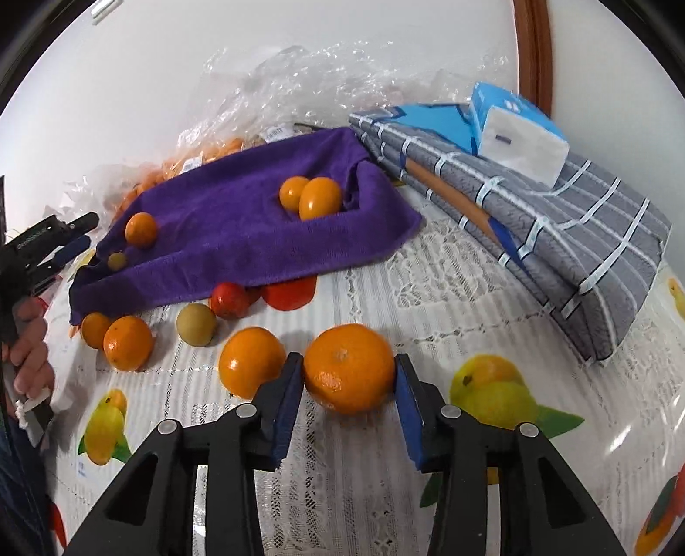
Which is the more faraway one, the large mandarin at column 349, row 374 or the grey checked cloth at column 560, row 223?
grey checked cloth
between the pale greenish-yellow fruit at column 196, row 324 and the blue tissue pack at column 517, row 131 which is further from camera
blue tissue pack
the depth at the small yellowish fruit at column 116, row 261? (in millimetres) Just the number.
222
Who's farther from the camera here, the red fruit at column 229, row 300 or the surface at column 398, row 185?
surface at column 398, row 185
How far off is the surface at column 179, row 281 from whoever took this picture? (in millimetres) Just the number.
169
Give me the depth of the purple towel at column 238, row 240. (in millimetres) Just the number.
157
